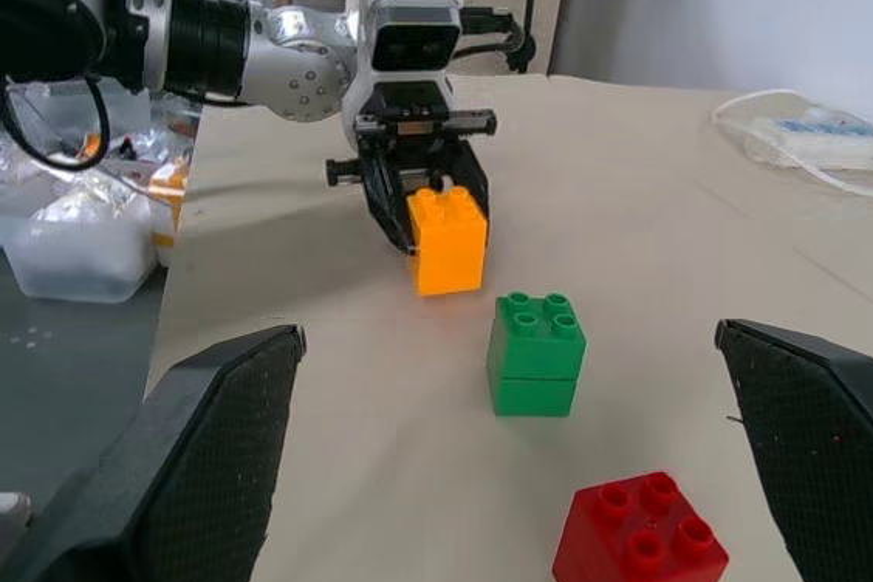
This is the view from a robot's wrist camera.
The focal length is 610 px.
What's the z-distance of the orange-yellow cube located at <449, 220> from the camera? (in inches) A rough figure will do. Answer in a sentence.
The camera sees the orange-yellow cube located at <449, 220> at a depth of 12 in.
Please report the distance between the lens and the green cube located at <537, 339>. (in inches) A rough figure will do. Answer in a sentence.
The green cube located at <537, 339> has a depth from the camera of 9 in.
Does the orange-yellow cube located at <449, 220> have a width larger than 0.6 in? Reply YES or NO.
YES
